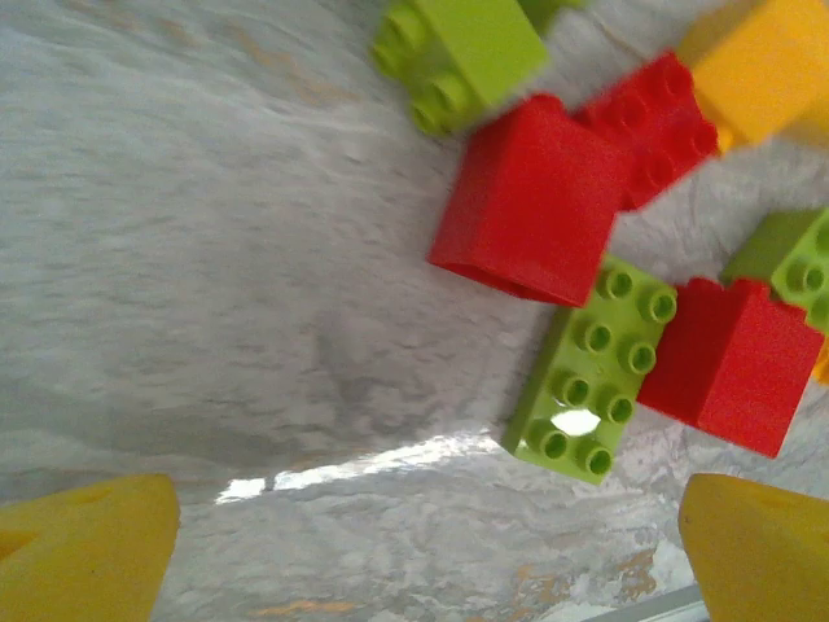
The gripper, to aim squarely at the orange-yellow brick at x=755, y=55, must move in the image up.
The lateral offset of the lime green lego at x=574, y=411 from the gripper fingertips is 42 millimeters to the right.
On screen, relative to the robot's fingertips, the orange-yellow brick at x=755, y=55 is higher.
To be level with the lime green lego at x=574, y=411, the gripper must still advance 50 millimeters.
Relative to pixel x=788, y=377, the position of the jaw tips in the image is lower.
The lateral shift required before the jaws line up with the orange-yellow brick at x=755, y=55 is 86 millimeters to the right.
